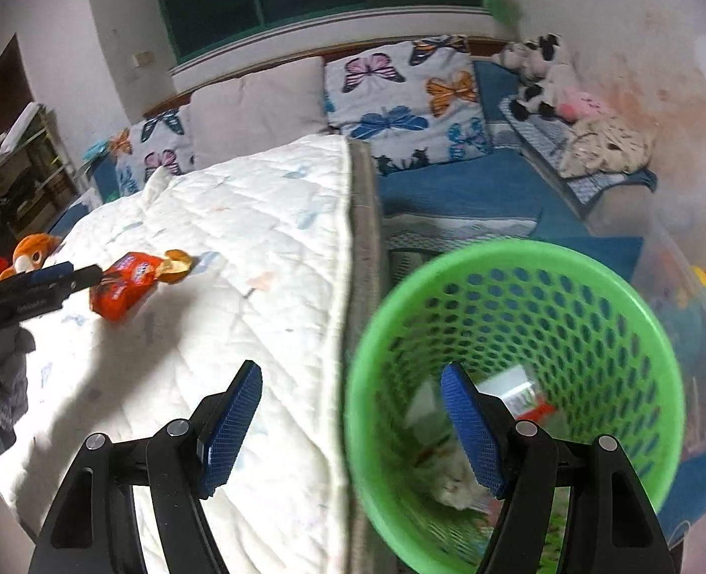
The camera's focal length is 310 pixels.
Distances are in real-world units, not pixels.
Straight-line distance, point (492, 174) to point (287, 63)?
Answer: 82.6 cm
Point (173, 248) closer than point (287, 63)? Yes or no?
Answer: yes
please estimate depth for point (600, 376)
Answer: 22.4 cm
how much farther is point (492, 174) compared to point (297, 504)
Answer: 76.3 cm
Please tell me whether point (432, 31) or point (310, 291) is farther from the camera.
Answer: point (432, 31)
